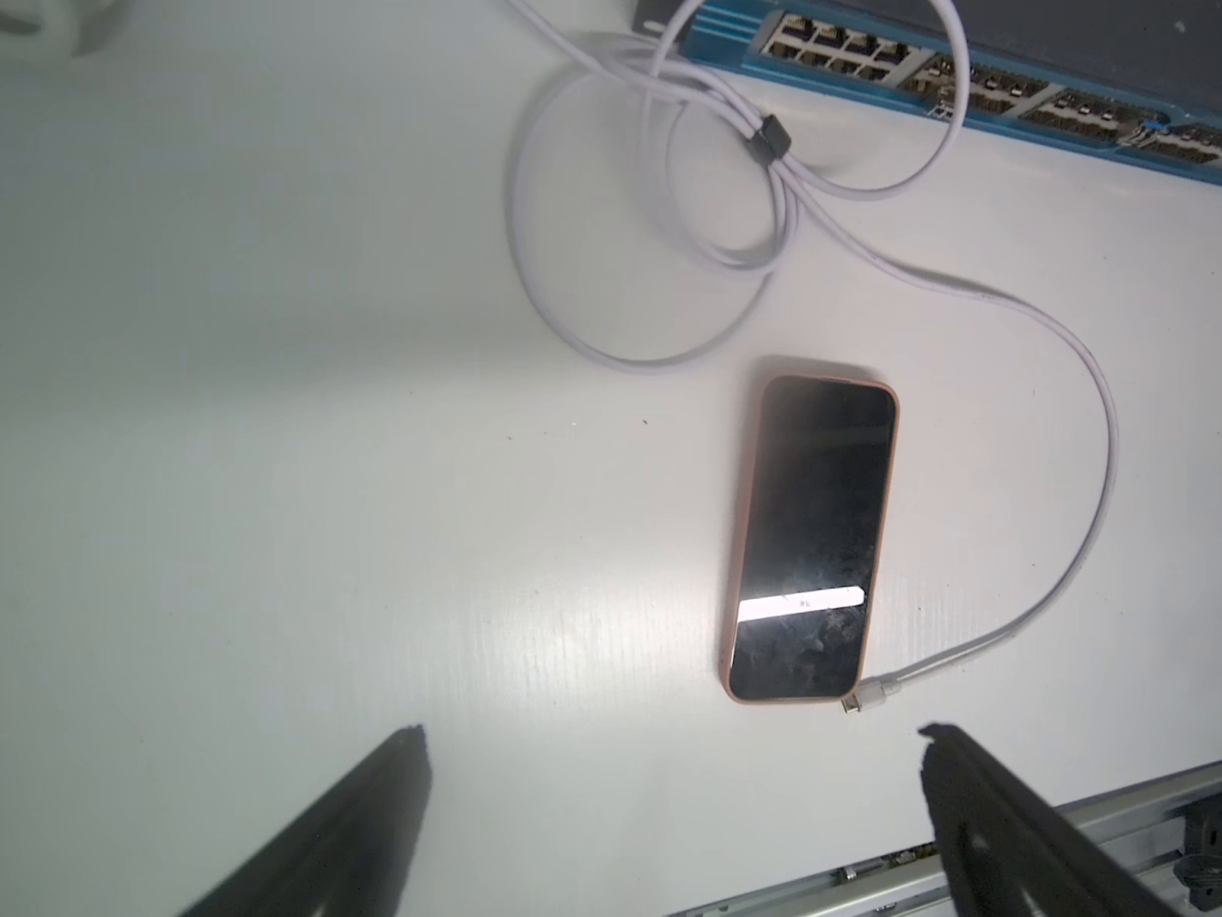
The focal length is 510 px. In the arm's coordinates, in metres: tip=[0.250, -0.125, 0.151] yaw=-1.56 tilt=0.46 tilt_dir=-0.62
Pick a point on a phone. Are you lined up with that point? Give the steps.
Phone: at (820, 453)
Going straight down, the gripper lands at: (586, 544)
Error right in the picture ≈ 0.107 m
Error up in the picture ≈ 0.036 m
Picture right, in the arm's axes = (cos(yaw), sin(yaw)) = (cos(-1.56), sin(-1.56)) = (0.011, -1.000)
Picture up, in the arm's axes = (-sin(yaw), cos(yaw)) = (1.000, 0.011)
Move = error right × picture right + error up × picture up = 0.107 × (0.011, -1.000) + 0.036 × (1.000, 0.011) = (0.037, -0.107) m
New position = tip + move = (0.250, -0.125) + (0.037, -0.107) = (0.287, -0.232) m
Length of the move = √(0.037² + (-0.107)²) = 0.113 m
Lined up (within 0.02 m)? 0.113 ≥ 0.02, so no
